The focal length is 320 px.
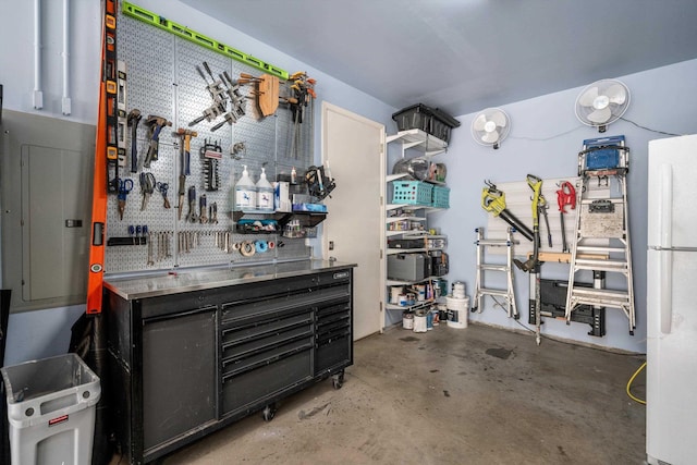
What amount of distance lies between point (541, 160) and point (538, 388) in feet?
7.91

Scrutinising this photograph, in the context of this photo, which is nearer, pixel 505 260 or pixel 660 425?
pixel 660 425

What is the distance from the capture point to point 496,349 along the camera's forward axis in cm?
327

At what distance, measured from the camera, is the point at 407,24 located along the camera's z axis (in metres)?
2.33

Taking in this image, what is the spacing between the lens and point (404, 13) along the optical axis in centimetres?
221

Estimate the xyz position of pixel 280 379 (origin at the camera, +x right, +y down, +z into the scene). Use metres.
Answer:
(-0.43, 0.92, 2.03)

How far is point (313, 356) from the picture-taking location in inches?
86.9

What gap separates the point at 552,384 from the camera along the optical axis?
8.33 ft

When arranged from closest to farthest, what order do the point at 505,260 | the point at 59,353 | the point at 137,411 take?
the point at 137,411
the point at 59,353
the point at 505,260

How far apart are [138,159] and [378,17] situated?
6.05 feet

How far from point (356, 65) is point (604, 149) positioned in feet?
8.15

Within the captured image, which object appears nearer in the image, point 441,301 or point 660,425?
point 660,425

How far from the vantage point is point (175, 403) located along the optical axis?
1.59 meters

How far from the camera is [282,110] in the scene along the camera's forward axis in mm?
2721

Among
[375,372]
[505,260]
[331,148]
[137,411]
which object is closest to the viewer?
[137,411]

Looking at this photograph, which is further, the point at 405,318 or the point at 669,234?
the point at 405,318

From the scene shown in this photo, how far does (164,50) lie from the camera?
6.73 feet

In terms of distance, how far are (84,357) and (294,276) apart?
114cm

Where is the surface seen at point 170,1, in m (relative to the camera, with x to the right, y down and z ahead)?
(-1.15, -1.50, 2.10)

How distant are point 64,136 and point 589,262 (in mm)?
4137

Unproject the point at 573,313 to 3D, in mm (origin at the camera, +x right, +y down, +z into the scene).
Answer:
(2283, 818, 3283)

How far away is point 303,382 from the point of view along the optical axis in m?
2.15

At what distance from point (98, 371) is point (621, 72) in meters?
4.67
